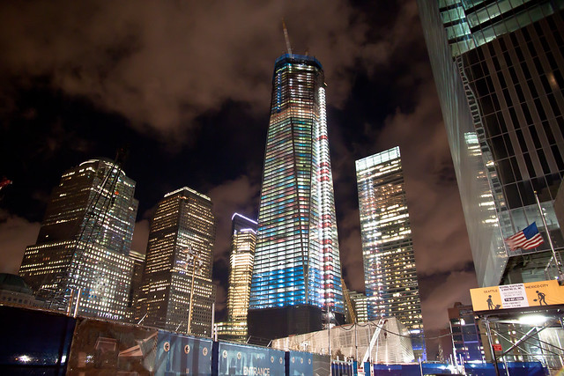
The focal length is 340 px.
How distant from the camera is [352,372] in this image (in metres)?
33.2

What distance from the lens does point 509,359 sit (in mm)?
60562

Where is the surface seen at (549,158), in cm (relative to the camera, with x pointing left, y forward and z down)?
(-3061, 3894, -343)

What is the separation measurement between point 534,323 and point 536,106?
2863cm

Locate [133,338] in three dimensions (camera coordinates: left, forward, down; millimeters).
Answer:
(5289, 12117, 5367)

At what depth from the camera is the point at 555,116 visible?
40625 millimetres

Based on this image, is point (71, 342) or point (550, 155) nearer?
point (71, 342)

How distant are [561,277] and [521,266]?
21.5 meters

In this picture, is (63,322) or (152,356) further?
(152,356)

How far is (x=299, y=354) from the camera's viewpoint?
77.0ft

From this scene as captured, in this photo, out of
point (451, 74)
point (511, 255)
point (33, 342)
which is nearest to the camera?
point (33, 342)

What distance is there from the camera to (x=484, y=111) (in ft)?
148

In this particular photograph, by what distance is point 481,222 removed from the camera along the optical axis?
53688mm

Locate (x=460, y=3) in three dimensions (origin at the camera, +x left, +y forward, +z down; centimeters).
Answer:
(-2765, 5272, -2868)

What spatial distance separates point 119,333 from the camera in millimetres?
11711

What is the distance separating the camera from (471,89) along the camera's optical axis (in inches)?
1863

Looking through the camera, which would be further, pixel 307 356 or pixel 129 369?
pixel 307 356

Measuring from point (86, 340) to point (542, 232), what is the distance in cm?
4216

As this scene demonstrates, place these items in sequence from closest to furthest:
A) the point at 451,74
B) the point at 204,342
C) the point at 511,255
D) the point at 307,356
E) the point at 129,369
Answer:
1. the point at 129,369
2. the point at 204,342
3. the point at 307,356
4. the point at 511,255
5. the point at 451,74

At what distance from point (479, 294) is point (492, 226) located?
25988mm

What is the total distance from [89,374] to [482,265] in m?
80.9

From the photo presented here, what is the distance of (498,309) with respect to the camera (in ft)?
69.2

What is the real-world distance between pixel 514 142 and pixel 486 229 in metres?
13.3
